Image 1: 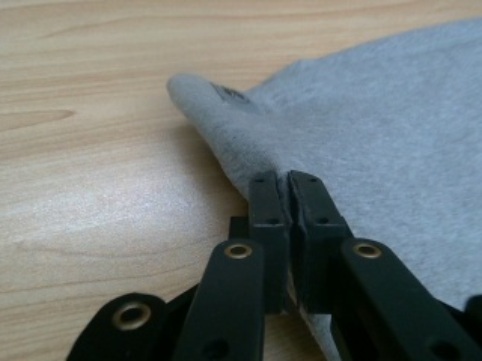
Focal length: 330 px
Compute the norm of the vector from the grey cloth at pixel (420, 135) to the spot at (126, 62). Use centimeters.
Roughly 16.1 centimeters.
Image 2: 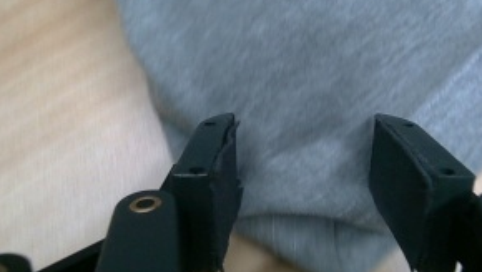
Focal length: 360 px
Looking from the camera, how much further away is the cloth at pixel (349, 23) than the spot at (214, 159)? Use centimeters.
Close to 4.2 centimeters.
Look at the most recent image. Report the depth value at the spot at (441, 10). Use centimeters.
The depth is 10.8 centimeters.
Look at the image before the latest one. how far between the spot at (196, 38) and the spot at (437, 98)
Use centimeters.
My estimate is 14.2 centimeters.
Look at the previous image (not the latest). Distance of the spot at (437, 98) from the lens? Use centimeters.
Its depth is about 18.6 centimeters.
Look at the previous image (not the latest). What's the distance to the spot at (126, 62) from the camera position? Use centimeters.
Close to 16.9 centimeters.
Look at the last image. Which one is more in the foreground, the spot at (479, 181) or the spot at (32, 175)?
The spot at (479, 181) is the nearer one.
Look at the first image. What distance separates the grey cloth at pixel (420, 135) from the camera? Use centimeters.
Depth: 17.5 centimeters.
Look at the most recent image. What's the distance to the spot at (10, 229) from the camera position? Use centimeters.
Its depth is about 11.1 centimeters.
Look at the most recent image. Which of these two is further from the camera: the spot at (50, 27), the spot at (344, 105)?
The spot at (50, 27) lies farther out.
